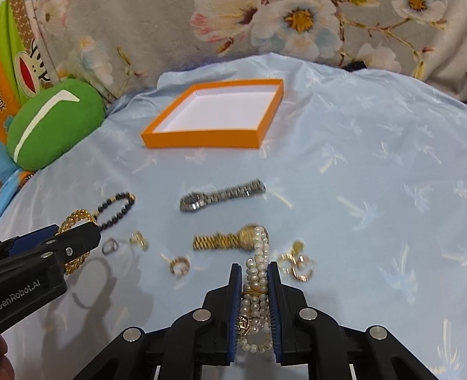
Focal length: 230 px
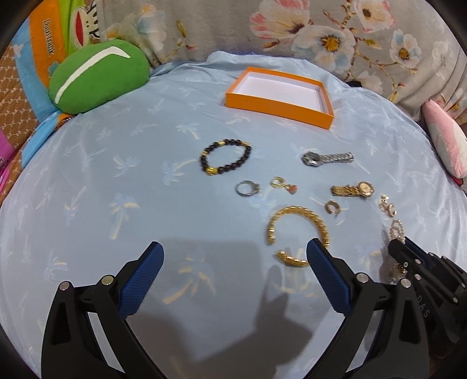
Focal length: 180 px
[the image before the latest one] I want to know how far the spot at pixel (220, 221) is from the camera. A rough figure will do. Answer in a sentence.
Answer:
The spot at pixel (220, 221) appears at a camera distance of 22 centimeters.
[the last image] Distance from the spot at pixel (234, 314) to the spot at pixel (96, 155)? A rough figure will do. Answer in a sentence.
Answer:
The vector from the spot at pixel (96, 155) to the spot at pixel (234, 314) has a length of 28 centimeters.
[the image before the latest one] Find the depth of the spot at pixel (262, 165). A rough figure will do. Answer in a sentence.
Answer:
The spot at pixel (262, 165) lies at roughly 28 centimeters from the camera.
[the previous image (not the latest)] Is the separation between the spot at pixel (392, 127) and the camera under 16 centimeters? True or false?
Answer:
false
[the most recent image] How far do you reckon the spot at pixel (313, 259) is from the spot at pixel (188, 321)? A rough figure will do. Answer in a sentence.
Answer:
The estimated distance from the spot at pixel (188, 321) to the spot at pixel (313, 259) is 10 centimeters.
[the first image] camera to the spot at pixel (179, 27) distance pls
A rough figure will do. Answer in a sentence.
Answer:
Measured from the camera, the spot at pixel (179, 27) is 46 centimeters away.
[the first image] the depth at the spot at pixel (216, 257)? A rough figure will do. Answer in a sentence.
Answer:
In camera coordinates, the spot at pixel (216, 257) has a depth of 19 centimeters.
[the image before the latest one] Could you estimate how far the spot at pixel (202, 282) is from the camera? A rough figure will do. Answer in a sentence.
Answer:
The distance from the camera to the spot at pixel (202, 282) is 17 centimeters.
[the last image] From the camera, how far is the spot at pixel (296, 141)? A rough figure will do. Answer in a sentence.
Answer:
Looking through the camera, the spot at pixel (296, 141) is about 25 centimeters away.
